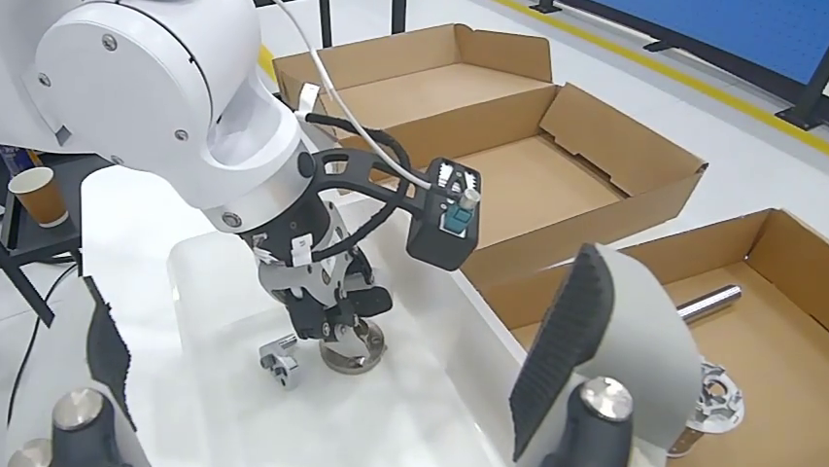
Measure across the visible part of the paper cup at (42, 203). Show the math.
Actual span ~ 11.4 cm
Endpoints: (26, 170), (54, 226)
Apparent span = sqrt((54 - 26)**2 + (226 - 170)**2) = 63 px
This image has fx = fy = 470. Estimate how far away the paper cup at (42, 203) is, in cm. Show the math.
Depth = focal length * actual span / apparent span = 470 * 11.4 / 63 = 85.0 cm
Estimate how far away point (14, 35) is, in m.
0.192
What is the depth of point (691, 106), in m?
1.570
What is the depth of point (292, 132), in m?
0.259
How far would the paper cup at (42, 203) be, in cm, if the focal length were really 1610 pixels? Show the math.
Depth = focal length * actual span / apparent span = 1610 * 11.4 / 63 = 291.3 cm
